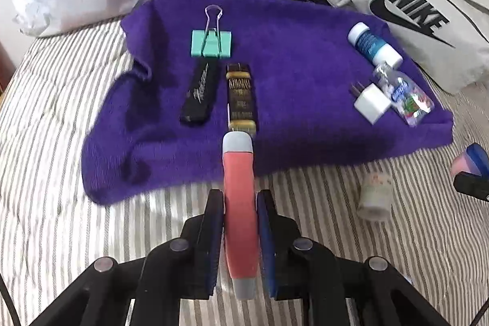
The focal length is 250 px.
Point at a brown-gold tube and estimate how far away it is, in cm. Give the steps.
Pixel: (240, 100)
Endpoints: (228, 101), (254, 99)
Apparent span = √((254 - 228)² + (101 - 99)²) = 26 px
Physical span ≈ 2.3 cm
Depth = focal length · physical span / apparent span = 250 · 2.3 / 26 = 22.1 cm
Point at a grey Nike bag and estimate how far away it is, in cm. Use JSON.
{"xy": [424, 15], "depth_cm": 25.2}
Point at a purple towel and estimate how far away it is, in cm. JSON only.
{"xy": [291, 80], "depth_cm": 24.7}
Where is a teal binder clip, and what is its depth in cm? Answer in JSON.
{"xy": [212, 42], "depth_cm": 24.6}
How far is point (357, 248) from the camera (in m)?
0.166
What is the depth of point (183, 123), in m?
0.201
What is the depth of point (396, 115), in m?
0.242
